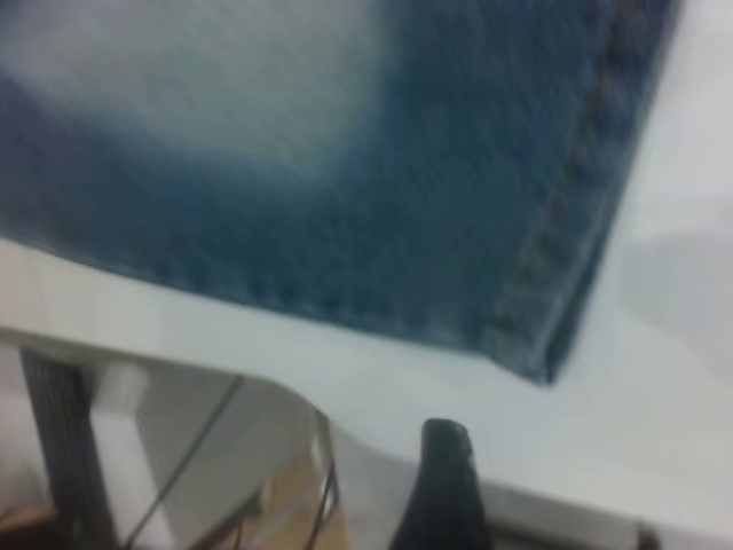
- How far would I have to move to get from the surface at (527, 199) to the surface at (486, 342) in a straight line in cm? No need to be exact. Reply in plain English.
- A string stretched from the surface at (527, 199) to the surface at (486, 342) would measure 6 cm.
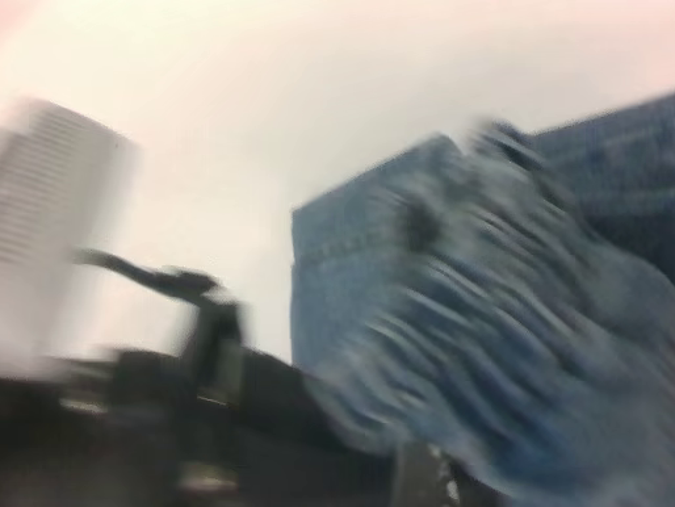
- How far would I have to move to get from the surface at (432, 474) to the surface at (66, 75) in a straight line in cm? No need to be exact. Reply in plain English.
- A string stretched from the surface at (432, 474) to the surface at (66, 75) would measure 65 cm.
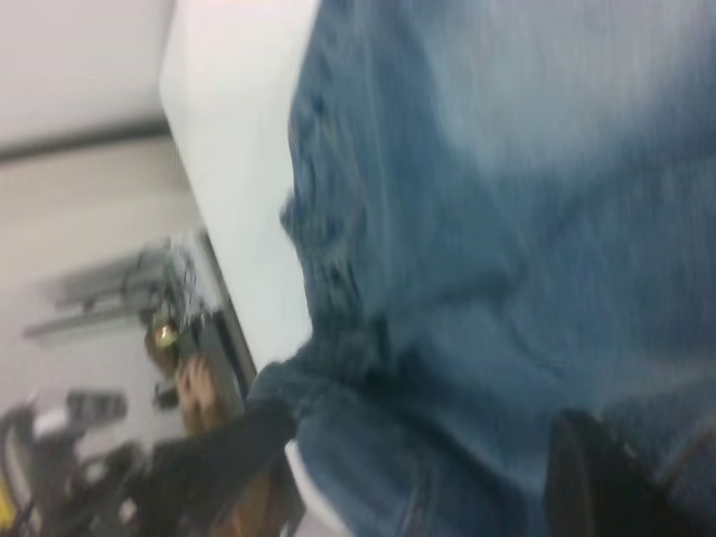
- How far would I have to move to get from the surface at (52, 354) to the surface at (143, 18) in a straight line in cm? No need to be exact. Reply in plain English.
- A string stretched from the surface at (52, 354) to the surface at (143, 18) would measure 149 cm.
